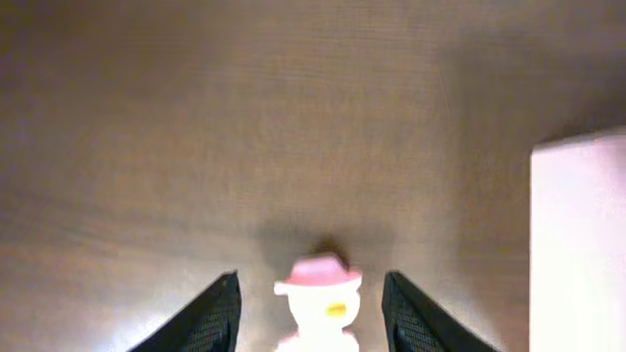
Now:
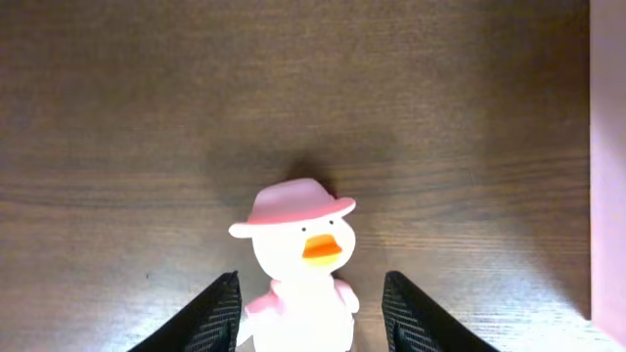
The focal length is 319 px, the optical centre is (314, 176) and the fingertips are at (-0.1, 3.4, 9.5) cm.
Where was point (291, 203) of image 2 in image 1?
[318, 273]
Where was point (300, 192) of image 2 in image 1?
[325, 266]
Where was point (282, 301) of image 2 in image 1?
[305, 340]
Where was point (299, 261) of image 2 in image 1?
[320, 315]
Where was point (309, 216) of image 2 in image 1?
[329, 283]
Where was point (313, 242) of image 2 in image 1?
[332, 305]
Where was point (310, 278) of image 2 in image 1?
[327, 327]
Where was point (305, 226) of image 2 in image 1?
[326, 291]
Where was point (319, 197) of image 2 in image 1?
[337, 270]
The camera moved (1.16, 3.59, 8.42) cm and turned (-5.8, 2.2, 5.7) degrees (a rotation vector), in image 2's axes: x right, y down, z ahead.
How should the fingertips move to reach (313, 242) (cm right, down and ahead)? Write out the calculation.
Match in image 1: (332, 305)
Lens distortion: small
Corrected for the turn = (332, 305) rotated by (5.8, -2.2, -5.7) degrees = (330, 267)
Shift in y = 267 − 242 = 25 px
Pixels from centre = 267 − 176 = 91 px
Depth = (focal length × move down − pixels from centre × move ahead) / shift = (319 × 3.59 − 91 × 8.42) / 25 = (1145.21 − 766.22) / 25 = 378.99 / 25 = 15.2 cm
Right of the camera = (x − centre x) × depth / focal length = (313 − 314) × 15.2 / 319 = 0.0 cm
Down from the camera = (y − centre y) × depth / focal length = (242 − 176) × 15.2 / 319 = 3.1 cm
From the fingertips = (right, down, depth) − fingertips = (0.0, 3.1, 15.2) − (-0.1, 3.4, 9.5) = (0.1, -0.3, 5.7) cm
If I closed now, would that point be between the fingertips? no
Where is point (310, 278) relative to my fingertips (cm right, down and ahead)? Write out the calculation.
Match in image 1: (327, 327)
Lens distortion: small
Corrected for the turn = (327, 327) rotated by (5.8, -2.2, -5.7) degrees = (327, 288)
Shift in x = 327 − 310 = 17 px
Pixels from centre = 327 − 314 = 13 px
Depth = (focal length × move right − pixels from centre × move ahead) / shift = (319 × 1.16 − 13 × 8.42) / 17 = (370.04 − 109.46) / 17 = 260.58 / 17 = 15.3 cm
Right of the camera = (x − centre x) × depth / focal length = (310 − 314) × 15.3 / 319 = -0.2 cm
Down from the camera = (y − centre y) × depth / focal length = (278 − 176) × 15.3 / 319 = 4.9 cm
From the fingertips = (right, down, depth) − fingertips = (-0.2, 4.9, 15.3) − (-0.1, 3.4, 9.5) = (-0.1, 1.5, 5.8) cm
If I closed now, would that point be between the fingertips? no
